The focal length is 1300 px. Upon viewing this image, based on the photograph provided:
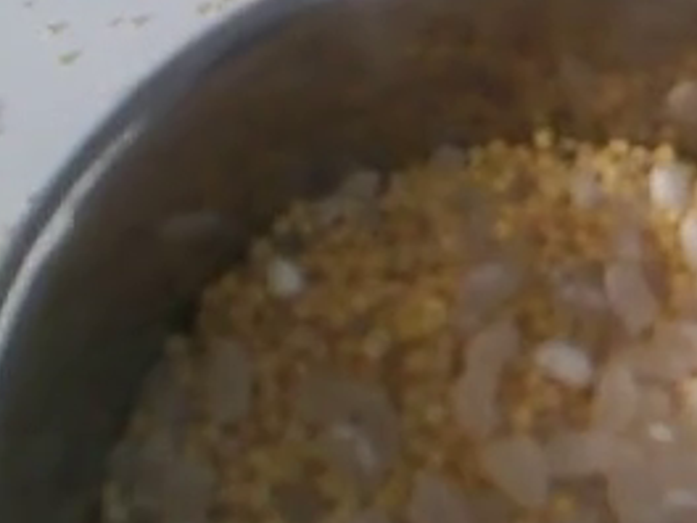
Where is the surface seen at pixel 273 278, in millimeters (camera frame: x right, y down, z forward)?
(-5, 1, 95)

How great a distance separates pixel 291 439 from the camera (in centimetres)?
8.7

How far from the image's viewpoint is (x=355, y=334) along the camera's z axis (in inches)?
3.61

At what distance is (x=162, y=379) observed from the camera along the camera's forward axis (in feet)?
0.301

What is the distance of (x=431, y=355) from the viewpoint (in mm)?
90

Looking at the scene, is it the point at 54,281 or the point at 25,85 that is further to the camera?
the point at 25,85

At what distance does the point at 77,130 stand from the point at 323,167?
0.089 metres

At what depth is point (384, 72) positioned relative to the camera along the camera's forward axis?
9.4 centimetres

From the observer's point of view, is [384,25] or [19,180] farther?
[19,180]

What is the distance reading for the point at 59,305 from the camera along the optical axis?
0.271 ft

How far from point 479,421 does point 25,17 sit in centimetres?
12.5

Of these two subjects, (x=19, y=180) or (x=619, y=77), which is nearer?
(x=619, y=77)

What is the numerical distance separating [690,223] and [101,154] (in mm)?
44

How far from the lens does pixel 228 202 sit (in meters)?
0.093

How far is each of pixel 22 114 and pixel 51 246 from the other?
0.105 metres

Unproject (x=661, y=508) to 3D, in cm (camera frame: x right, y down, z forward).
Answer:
(2.0, 1.6, 8.5)

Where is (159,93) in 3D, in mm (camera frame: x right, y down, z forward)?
(-12, -11, 85)

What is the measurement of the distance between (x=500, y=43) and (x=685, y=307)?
24mm

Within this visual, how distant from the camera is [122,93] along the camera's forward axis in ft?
0.596

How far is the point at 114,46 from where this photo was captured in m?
0.186
